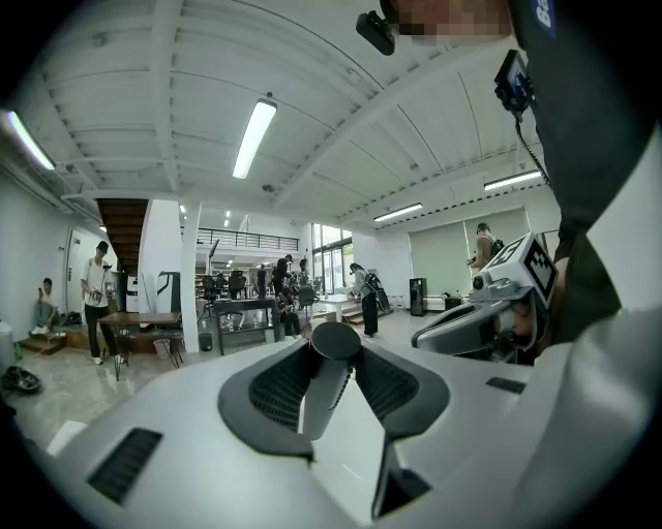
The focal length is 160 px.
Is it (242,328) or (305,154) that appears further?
(242,328)

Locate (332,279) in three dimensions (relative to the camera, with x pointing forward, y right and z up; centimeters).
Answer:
(548.5, 7.8, -57.7)

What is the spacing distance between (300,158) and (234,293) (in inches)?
122.47

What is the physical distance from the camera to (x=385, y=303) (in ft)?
9.404

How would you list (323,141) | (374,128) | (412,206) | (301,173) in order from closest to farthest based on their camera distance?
(374,128), (323,141), (301,173), (412,206)

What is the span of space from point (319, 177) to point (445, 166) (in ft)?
7.247

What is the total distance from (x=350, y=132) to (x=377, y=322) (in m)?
3.145

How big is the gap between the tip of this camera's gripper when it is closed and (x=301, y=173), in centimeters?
258.5

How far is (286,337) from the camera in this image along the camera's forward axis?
2.903m

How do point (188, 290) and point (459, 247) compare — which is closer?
point (188, 290)

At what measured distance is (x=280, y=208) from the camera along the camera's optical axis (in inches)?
132.49

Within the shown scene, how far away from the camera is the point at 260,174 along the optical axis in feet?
7.486

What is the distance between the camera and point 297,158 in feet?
6.674

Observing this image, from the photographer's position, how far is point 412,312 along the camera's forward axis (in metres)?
4.113

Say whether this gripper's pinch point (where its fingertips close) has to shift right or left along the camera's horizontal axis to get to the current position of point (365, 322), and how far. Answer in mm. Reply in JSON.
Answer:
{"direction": "right", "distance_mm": 694}

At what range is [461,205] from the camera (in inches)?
135.01

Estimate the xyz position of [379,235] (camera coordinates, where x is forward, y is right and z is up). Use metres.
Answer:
(5.481, 1.770, 1.027)

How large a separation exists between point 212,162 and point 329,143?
1781mm

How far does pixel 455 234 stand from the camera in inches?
149.81

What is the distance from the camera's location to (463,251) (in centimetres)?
365.4

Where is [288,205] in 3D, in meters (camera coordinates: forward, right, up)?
(3.479, -0.992, 1.372)

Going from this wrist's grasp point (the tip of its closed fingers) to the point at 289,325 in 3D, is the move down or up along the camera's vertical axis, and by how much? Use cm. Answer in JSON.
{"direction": "down", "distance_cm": 121.7}

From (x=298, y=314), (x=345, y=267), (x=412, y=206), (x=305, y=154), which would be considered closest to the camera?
(x=305, y=154)

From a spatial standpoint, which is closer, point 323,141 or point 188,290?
point 323,141

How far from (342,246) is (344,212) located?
1.581 m

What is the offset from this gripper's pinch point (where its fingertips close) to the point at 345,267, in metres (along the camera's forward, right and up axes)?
(5.298, 0.538, -0.081)

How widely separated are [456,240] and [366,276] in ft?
10.357
